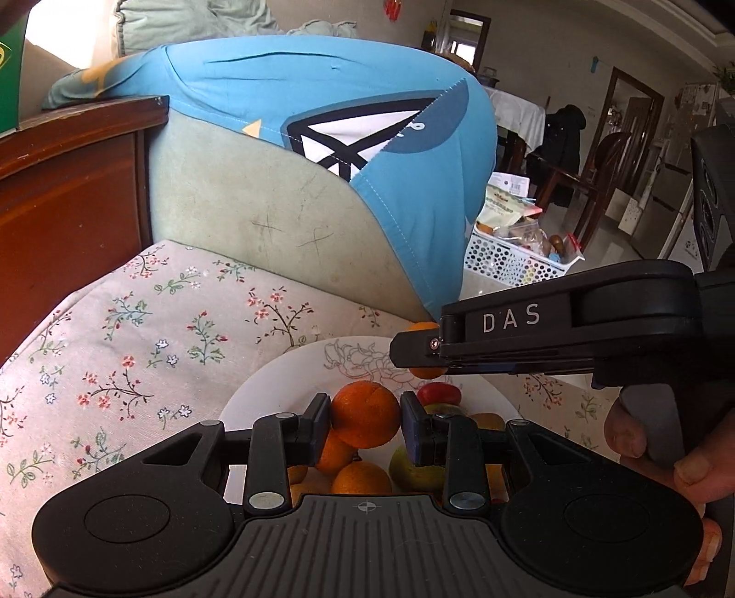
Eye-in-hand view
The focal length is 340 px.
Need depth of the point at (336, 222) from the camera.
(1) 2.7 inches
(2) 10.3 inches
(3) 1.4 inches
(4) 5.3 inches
2
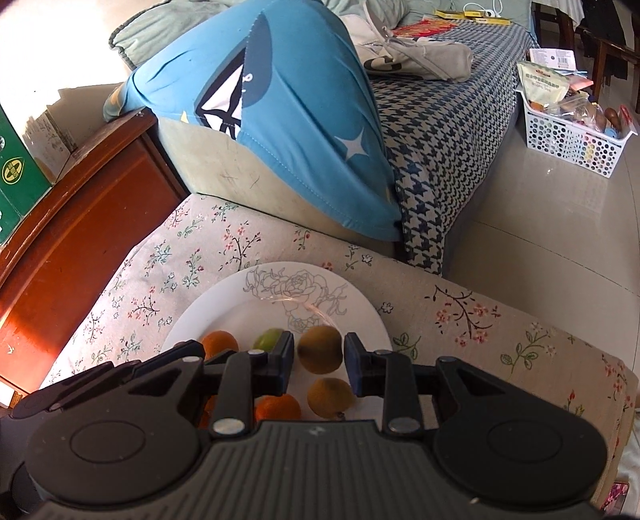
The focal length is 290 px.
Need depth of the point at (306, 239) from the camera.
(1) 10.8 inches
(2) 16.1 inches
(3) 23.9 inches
1
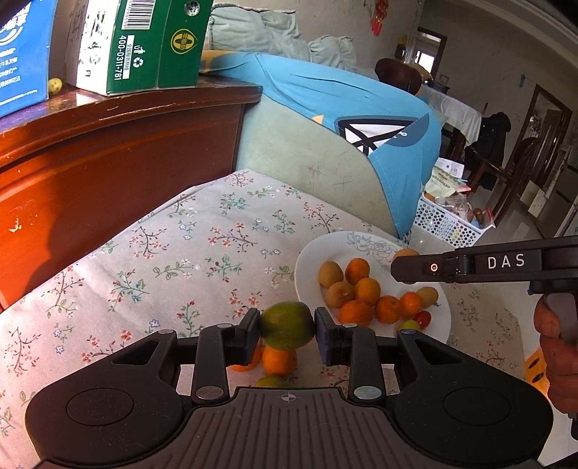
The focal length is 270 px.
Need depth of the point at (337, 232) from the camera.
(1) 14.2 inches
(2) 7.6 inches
1
